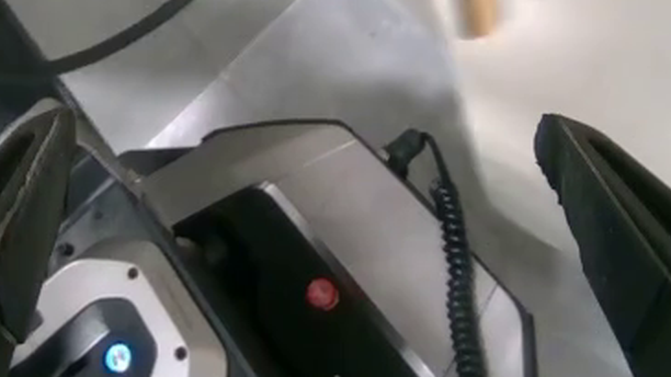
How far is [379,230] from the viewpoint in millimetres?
562

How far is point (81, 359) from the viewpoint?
0.401 m

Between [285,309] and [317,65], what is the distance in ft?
1.420

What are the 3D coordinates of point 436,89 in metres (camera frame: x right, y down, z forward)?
(0.131, -0.132, 0.805)

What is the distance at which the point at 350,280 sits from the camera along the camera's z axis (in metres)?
0.549

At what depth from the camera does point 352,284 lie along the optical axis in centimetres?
54.9

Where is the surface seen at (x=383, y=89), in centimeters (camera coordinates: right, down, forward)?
(6.3, -13.7, 83.0)

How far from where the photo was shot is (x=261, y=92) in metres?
0.898

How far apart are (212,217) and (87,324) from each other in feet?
0.624

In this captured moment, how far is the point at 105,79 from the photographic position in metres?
0.777

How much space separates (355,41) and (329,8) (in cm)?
7.1

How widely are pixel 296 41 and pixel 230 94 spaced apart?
132mm

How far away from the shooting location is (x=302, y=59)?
0.883m

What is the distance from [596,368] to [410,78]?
402 millimetres

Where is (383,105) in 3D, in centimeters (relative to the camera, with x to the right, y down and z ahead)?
(6.3, -11.3, 82.6)

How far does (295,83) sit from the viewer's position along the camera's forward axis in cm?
88.2

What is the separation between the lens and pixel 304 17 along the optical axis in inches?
35.22
